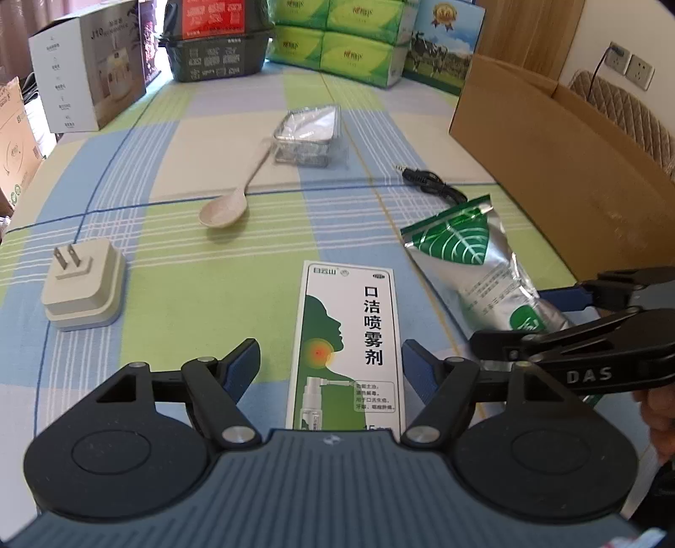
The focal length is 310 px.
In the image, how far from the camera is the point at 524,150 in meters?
0.279

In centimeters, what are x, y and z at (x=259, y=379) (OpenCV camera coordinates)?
(-4.1, 6.3, 16.8)

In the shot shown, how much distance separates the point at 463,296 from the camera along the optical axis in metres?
0.195

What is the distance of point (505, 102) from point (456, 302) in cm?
25.2

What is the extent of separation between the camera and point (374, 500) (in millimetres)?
43

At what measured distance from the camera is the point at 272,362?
0.176m

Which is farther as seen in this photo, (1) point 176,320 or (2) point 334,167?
(2) point 334,167

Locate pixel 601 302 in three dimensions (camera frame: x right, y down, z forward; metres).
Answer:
(0.191, 0.025, 0.161)

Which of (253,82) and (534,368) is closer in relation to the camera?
(534,368)

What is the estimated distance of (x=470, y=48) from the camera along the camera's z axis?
1.434ft

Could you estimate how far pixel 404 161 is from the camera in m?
0.332

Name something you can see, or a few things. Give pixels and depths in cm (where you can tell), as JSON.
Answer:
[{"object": "checked tablecloth", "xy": [177, 320], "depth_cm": 18.5}, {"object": "foil pouch", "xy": [476, 261], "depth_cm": 19.2}, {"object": "small wire basket", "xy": [310, 135]}, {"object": "spray box", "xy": [347, 345]}]

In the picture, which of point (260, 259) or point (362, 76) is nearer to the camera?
point (260, 259)

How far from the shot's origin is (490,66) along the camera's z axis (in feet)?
0.921

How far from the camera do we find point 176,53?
0.380 metres

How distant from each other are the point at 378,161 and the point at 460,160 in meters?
0.115

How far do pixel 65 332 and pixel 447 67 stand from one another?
0.679 metres

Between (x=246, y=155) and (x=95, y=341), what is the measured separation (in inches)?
9.04
